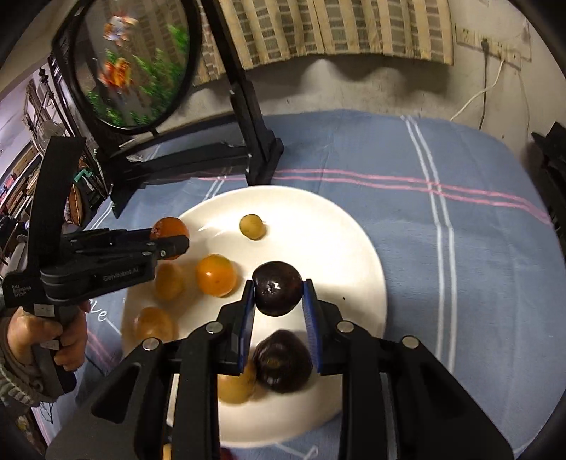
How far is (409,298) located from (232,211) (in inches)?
8.12

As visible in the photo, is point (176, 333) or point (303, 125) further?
point (303, 125)

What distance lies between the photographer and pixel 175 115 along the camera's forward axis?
3.291ft

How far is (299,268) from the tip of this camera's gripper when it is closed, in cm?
7.2

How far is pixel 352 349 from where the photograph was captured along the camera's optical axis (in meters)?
0.06

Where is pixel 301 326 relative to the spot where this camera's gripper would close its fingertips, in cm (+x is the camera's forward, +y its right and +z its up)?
(3.6, 1.6, -4.1)

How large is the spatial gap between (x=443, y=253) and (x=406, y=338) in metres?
0.14

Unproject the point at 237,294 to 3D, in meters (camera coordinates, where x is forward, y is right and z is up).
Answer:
(0.197, -0.041, -0.060)

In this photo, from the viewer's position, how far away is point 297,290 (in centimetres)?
11.5

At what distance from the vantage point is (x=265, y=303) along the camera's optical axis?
0.11 metres

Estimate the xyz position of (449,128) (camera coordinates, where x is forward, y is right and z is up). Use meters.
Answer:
(0.258, 0.290, 0.175)

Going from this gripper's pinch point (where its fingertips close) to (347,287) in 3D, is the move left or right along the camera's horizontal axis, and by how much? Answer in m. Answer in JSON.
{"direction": "right", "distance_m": 0.055}

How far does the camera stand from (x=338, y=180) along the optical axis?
250mm

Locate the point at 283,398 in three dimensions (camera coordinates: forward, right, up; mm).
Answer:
(126, 2, -124)

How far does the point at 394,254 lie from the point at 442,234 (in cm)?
5.8

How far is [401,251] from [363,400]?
0.16 meters

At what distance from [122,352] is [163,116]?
0.33m

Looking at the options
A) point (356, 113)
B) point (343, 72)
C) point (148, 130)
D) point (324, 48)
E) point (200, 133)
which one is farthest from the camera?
point (343, 72)

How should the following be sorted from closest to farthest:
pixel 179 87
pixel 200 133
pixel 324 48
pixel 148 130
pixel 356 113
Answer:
pixel 179 87
pixel 148 130
pixel 356 113
pixel 200 133
pixel 324 48

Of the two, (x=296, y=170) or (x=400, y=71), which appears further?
(x=400, y=71)

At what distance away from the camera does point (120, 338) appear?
0.19 m

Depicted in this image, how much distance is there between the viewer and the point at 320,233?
204 millimetres

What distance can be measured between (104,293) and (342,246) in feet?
0.61

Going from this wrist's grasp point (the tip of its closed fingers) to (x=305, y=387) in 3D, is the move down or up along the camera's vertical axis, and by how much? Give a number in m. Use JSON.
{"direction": "down", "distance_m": 0.076}

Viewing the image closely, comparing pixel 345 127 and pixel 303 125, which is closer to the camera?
pixel 345 127

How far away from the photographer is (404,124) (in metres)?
0.29

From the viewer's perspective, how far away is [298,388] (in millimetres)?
121
